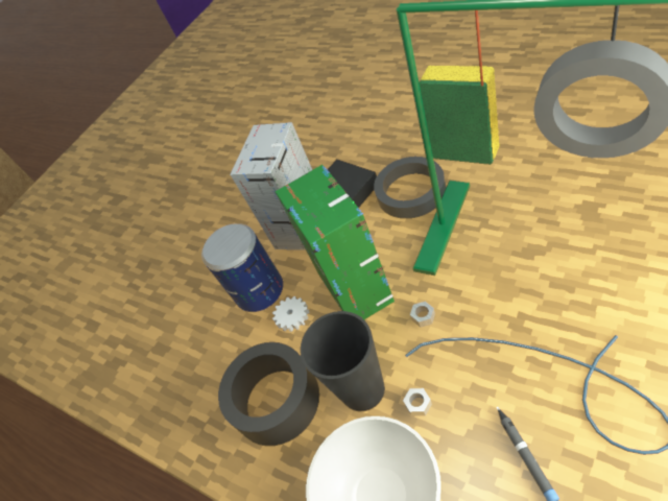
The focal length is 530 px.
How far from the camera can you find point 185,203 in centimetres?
92.6

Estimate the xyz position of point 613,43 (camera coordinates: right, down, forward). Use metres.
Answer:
(0.227, -0.169, 0.434)

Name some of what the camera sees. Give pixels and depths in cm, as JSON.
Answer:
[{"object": "gear", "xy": [289, 318], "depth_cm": 70.1}, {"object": "marker", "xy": [527, 457], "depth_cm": 51.9}, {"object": "nut", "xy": [414, 395], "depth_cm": 59.2}]

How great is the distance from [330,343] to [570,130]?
0.32m

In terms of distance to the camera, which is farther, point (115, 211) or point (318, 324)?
point (115, 211)

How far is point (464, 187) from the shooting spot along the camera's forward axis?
0.75 m

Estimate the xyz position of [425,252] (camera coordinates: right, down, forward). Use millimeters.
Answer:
(120, 2, 703)

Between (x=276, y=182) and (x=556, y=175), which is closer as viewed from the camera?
(x=276, y=182)

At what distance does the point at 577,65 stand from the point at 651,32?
1.819 feet

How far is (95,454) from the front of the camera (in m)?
1.48

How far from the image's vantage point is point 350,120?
3.074ft

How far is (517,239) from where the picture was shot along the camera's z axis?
0.69 m

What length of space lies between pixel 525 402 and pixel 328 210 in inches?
11.45

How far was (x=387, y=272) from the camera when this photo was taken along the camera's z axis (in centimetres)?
71.4

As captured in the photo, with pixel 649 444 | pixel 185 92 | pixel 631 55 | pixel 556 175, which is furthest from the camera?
pixel 185 92

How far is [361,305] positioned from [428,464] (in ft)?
0.67

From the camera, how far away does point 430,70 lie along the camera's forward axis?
0.56 metres

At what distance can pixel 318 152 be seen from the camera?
2.976 feet
